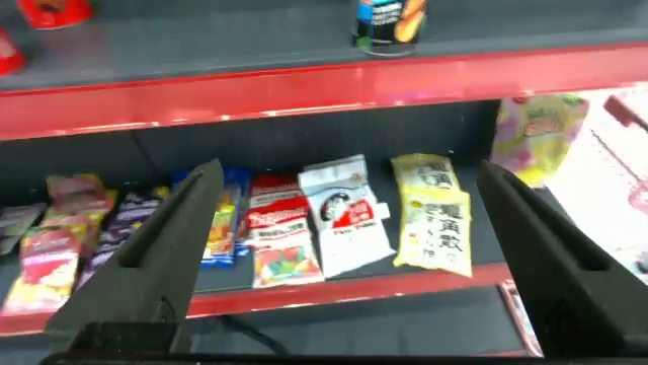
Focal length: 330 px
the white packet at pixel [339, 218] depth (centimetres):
64
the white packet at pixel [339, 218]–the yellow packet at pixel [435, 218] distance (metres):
0.19
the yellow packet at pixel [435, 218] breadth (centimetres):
13
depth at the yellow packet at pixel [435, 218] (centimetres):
65
